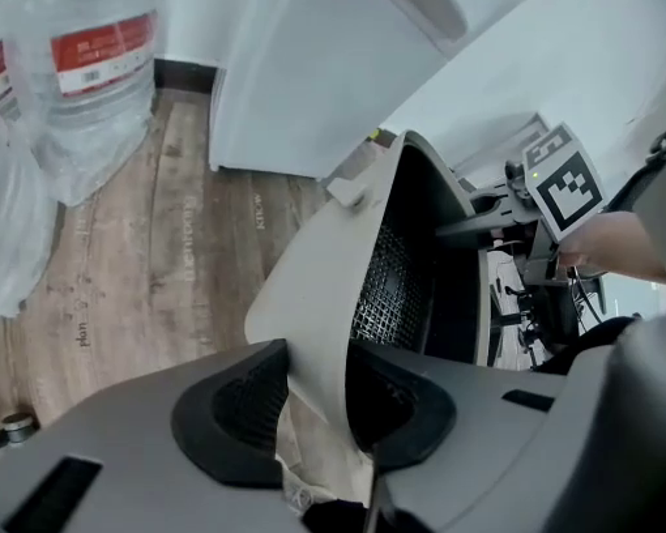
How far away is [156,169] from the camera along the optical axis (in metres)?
0.27

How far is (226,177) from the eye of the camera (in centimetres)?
35.5

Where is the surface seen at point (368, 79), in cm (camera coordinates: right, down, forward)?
(6.3, -28.0, 22.1)

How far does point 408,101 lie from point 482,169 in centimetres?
105.9

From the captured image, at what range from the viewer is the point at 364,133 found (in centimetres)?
35.1

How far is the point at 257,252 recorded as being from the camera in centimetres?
37.2

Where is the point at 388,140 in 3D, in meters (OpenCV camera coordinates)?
(0.266, -0.566, 0.780)

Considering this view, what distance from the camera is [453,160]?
1.06m

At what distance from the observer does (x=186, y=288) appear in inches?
11.07

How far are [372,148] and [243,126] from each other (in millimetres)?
654

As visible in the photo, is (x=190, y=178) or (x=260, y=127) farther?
(x=190, y=178)

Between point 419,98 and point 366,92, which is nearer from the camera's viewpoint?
point 366,92

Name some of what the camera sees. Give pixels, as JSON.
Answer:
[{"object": "white cabinet", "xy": [415, 24]}, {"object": "cream wall", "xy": [324, 285]}]

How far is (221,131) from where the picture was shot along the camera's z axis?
0.812 ft

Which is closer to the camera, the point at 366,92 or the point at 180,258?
the point at 366,92

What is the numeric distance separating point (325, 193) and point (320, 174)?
0.06 m

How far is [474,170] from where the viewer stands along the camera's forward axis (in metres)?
1.07

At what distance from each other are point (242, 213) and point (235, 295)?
0.549 feet
